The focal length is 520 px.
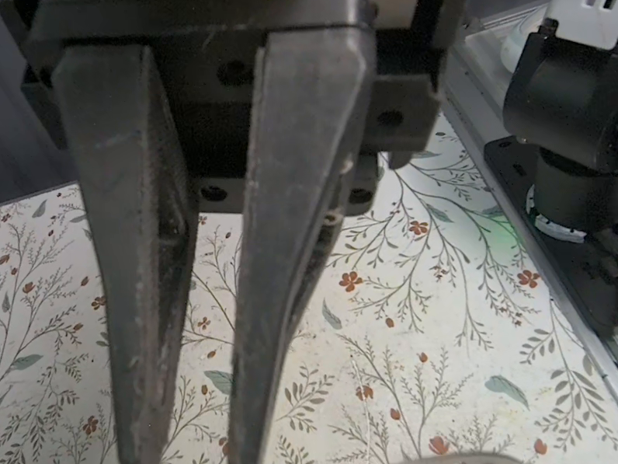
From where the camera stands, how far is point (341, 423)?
1.279 ft

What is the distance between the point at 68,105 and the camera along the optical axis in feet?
0.319

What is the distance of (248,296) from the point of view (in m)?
0.094

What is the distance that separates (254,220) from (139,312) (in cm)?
2.7

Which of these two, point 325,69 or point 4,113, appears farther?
point 4,113

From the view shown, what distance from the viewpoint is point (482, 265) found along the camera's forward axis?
462 mm

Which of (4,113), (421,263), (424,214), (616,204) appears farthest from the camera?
(4,113)

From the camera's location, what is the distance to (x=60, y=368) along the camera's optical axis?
1.498ft

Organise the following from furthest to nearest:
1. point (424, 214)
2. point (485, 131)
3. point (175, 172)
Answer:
point (485, 131) > point (424, 214) > point (175, 172)

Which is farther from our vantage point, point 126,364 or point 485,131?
point 485,131

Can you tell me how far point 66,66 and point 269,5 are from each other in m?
0.042

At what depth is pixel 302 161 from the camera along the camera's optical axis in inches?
3.85

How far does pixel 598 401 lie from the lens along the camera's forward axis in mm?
380

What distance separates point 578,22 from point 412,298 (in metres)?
0.205

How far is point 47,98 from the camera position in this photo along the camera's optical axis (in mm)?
110

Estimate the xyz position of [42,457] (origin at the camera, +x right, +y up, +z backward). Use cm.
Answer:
(-22.3, -17.7, -39.8)

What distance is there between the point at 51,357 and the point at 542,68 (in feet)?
1.489

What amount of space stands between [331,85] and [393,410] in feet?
1.078

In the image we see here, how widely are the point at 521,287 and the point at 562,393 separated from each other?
0.081 m

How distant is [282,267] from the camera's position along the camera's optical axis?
95 millimetres

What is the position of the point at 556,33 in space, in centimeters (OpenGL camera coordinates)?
(14.7, 11.6, -37.4)

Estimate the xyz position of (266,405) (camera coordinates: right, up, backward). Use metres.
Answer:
(-0.008, -0.028, -0.093)

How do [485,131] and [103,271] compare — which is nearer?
[103,271]
